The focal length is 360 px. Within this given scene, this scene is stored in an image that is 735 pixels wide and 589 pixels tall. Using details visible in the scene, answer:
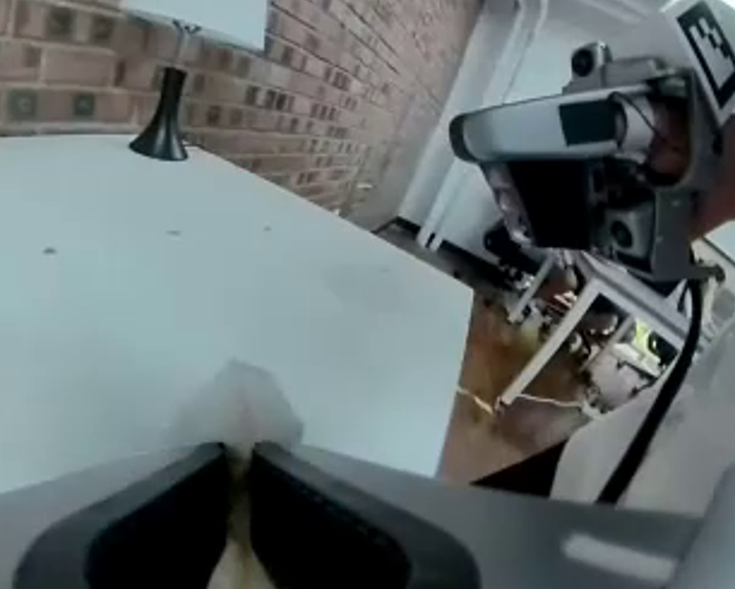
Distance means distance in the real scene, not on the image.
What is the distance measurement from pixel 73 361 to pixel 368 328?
0.227m

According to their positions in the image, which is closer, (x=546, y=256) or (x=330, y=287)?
(x=330, y=287)

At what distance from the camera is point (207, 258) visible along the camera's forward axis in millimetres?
288

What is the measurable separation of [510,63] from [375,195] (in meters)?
1.675

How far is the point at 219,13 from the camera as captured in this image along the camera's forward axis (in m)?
0.342

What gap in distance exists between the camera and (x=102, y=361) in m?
0.156

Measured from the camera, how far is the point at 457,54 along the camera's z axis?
2.654 meters

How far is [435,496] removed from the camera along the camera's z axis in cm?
8.2

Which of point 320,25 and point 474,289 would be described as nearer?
point 320,25

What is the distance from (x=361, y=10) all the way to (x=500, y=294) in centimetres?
250.3

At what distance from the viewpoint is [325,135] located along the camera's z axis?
1.254 m

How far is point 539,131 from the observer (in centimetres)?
17.3

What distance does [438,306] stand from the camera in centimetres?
42.1

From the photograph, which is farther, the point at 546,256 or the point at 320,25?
the point at 546,256

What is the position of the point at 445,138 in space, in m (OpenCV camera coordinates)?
(0.734, -1.328, 3.155)

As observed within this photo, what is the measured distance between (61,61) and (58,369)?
48.5 centimetres

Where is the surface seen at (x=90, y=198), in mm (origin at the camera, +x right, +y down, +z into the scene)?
(-266, -95, 277)

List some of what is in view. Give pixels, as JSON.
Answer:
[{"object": "white tissue", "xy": [251, 412]}]
